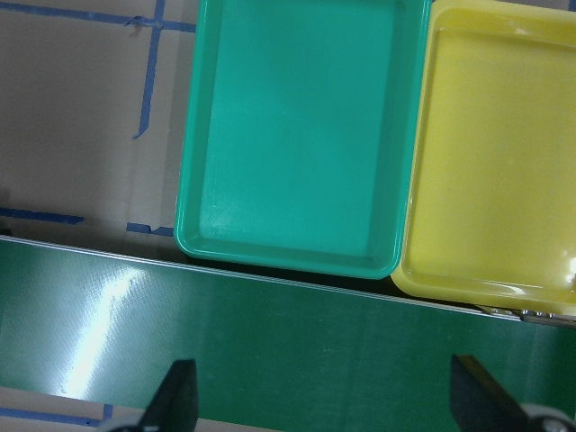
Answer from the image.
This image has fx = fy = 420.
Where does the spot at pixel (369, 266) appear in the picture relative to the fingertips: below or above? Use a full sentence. The spot at pixel (369, 266) appears above the fingertips in the picture.
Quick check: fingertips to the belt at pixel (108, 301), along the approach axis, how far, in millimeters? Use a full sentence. Counting only the direction the gripper points, the belt at pixel (108, 301) is ahead of the jaw tips by 255 millimeters.
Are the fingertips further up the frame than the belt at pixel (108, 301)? No.
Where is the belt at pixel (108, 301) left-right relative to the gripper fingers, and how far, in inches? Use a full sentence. Lining my fingers up with the belt at pixel (108, 301) takes a sideways move of 7.7 inches left.
